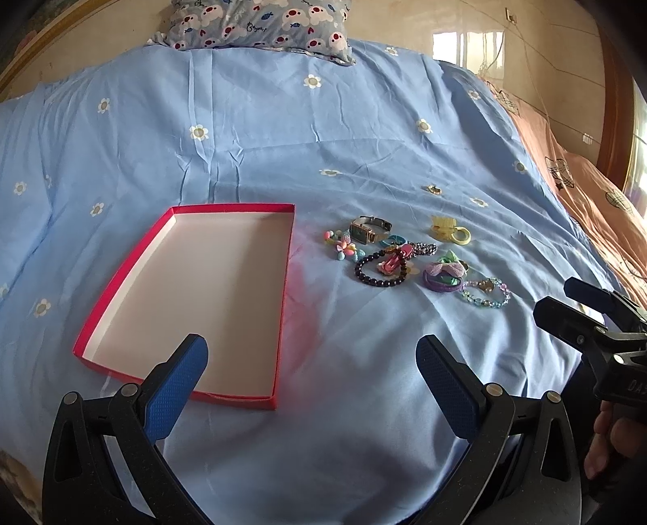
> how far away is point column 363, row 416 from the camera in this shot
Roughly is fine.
~0.15 m
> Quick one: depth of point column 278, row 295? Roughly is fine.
~0.26 m
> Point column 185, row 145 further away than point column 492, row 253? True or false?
true
